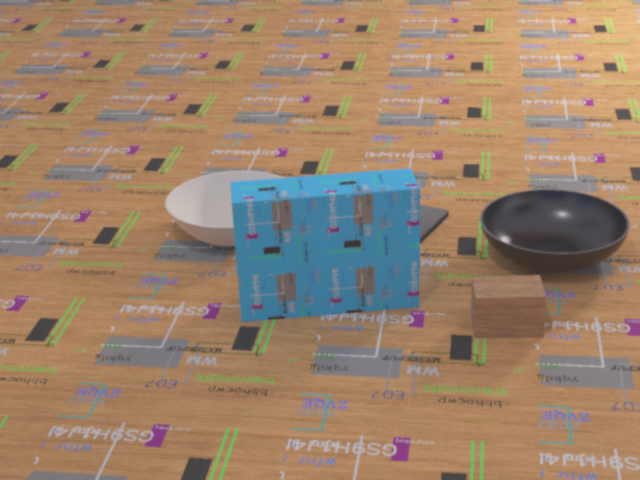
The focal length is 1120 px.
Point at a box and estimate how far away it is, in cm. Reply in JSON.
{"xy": [327, 244], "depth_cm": 132.8}
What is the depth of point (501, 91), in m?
2.056
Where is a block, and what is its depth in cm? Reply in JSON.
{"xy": [508, 306], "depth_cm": 129.0}
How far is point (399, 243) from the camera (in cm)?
133.7
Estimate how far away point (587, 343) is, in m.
1.292
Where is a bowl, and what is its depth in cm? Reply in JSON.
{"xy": [554, 229], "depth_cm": 153.4}
